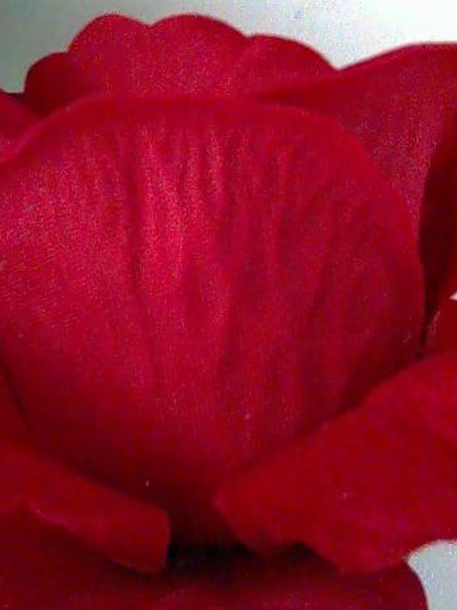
* **the spot at pixel column 5, row 23 depth from viewpoint:** 0.100 metres
* **the spot at pixel column 355, row 5 z distance from camera:** 0.102 metres
* **straight-line distance the spot at pixel column 37, row 11 to the spot at pixel column 366, row 36:** 0.068 metres
